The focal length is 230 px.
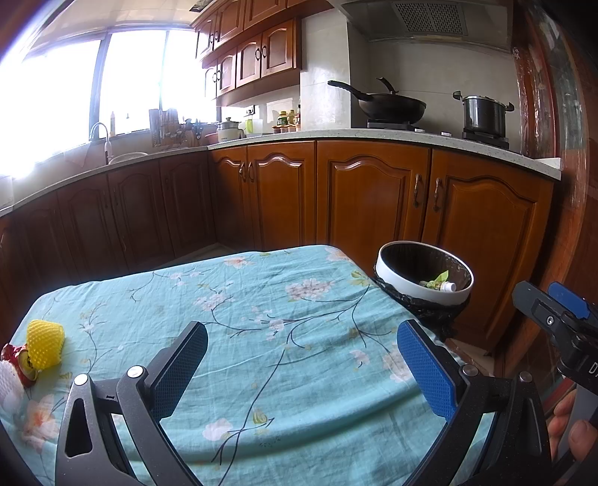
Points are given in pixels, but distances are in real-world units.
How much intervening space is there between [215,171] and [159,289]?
1196 millimetres

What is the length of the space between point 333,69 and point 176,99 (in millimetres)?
1491

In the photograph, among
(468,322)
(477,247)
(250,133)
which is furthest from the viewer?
(250,133)

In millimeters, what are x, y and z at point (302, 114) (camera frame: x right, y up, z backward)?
(4, 820, -1176)

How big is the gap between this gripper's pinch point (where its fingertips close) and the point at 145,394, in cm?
9.3

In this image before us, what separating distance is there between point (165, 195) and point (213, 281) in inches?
45.64

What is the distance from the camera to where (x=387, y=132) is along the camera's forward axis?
658 millimetres

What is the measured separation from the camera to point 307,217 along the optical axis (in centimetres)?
103.3

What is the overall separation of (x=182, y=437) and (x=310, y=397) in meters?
0.140

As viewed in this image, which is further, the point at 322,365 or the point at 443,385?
the point at 322,365

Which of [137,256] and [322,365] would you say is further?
[137,256]

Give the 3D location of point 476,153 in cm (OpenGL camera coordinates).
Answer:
(52.2, 30.6, -49.7)

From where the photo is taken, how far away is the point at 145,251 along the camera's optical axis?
1.236 metres

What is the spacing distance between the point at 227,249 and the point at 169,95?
1.550 m

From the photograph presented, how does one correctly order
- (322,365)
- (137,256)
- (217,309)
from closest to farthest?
(322,365) < (217,309) < (137,256)

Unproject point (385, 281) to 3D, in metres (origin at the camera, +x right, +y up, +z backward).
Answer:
(0.143, -0.044, -0.379)

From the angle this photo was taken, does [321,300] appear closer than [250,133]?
Yes

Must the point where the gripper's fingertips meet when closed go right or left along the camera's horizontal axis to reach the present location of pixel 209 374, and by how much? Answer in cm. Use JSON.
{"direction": "left", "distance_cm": 10.7}

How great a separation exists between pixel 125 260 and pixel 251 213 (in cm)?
86.4

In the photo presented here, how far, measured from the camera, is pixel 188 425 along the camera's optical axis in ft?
0.537

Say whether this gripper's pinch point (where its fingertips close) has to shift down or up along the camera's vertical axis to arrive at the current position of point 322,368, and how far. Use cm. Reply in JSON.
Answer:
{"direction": "down", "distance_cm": 9.3}

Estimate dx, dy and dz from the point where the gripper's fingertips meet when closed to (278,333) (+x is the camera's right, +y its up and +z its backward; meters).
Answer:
(-0.031, -0.068, -0.166)

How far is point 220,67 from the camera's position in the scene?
1.369m

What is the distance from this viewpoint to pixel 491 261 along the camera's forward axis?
23.25 inches

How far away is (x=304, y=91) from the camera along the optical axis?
110.6 centimetres

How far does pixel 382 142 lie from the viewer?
0.695 metres

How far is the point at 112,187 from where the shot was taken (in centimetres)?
95.3
